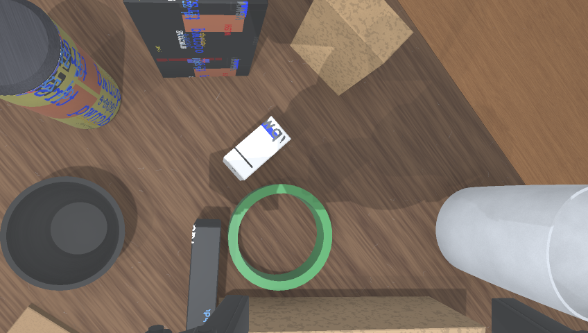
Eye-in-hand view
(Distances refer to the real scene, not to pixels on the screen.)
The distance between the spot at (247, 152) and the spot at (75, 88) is 12cm.
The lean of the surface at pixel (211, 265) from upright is 90 deg.
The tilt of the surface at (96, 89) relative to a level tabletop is 90 deg.
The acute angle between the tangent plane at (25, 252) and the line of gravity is 27 deg.
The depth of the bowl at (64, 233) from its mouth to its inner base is 3cm.
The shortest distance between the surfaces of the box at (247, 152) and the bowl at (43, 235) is 9cm.
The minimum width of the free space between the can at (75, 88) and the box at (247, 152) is 10cm.
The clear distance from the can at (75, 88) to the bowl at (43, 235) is 4cm.
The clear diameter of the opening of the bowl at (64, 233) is 8cm.
